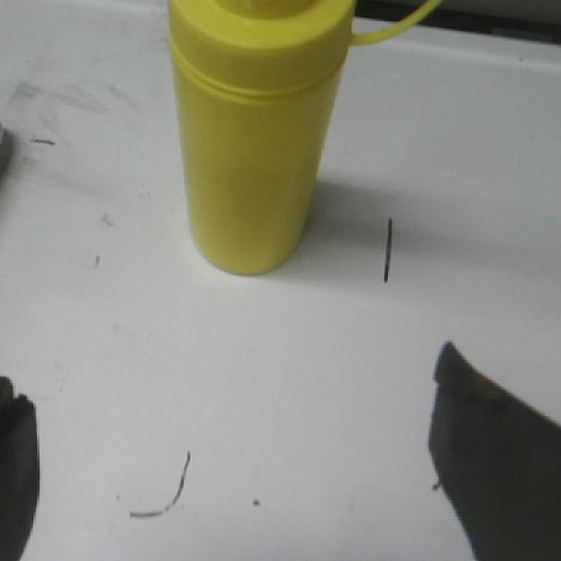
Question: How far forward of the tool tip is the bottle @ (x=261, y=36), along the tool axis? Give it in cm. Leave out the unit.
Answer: 9.1

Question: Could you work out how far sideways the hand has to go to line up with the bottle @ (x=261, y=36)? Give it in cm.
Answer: right 0.9

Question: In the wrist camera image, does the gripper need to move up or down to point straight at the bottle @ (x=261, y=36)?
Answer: up

